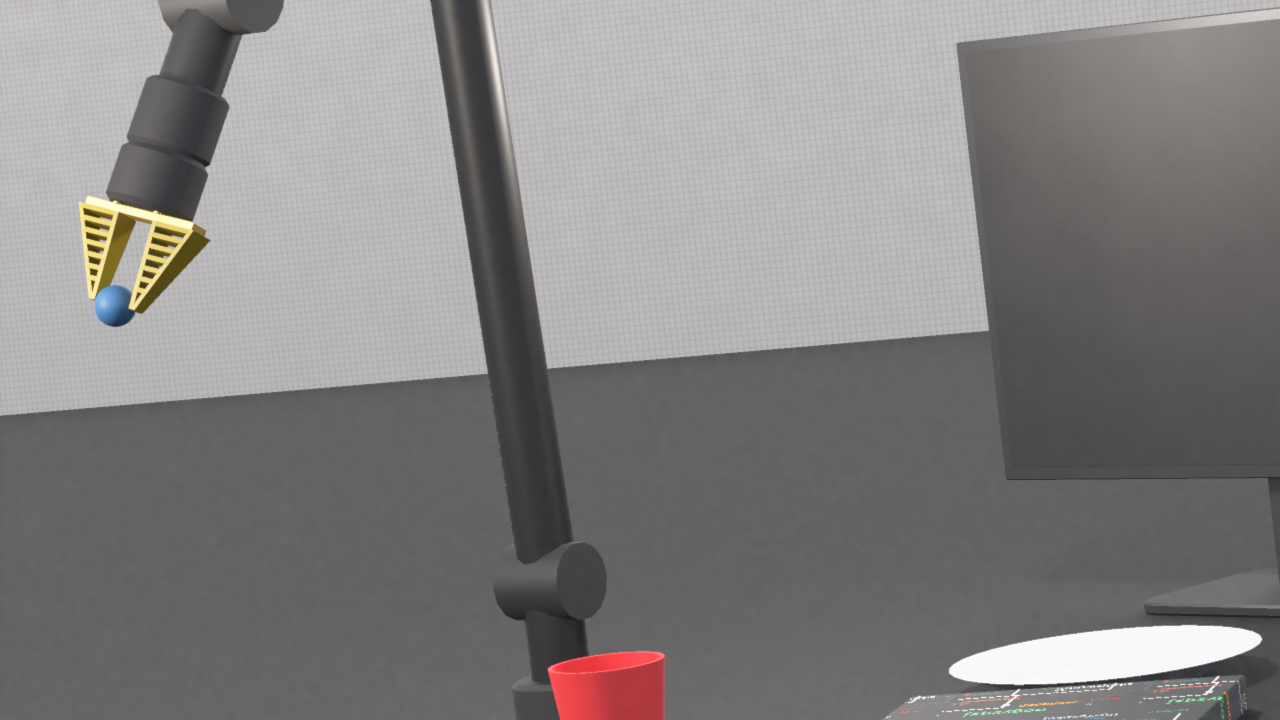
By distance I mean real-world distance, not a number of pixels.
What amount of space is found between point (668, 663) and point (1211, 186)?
59.2 cm

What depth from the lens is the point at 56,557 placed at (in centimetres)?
492.4

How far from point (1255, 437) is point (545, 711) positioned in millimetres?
645

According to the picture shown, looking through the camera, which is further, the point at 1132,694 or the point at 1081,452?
the point at 1081,452

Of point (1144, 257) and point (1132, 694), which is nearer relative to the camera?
point (1132, 694)

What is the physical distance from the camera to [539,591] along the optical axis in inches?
128.05

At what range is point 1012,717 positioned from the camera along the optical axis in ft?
9.594

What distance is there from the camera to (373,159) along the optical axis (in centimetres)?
696.4

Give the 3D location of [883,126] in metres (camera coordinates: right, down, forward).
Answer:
(0.376, -0.360, 6.601)

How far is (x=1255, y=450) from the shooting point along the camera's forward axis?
11.394ft

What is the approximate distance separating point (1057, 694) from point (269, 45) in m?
4.188

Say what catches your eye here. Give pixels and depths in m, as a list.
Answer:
- ball (114, 306): 2.934 m

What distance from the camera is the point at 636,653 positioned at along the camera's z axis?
2935mm

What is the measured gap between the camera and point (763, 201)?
263.63 inches

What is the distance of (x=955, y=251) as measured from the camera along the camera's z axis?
6.577 m

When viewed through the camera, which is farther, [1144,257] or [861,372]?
[861,372]

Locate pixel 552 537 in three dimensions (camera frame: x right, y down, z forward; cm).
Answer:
(-6.7, 13.5, 325.9)

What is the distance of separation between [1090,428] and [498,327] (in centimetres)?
60.9
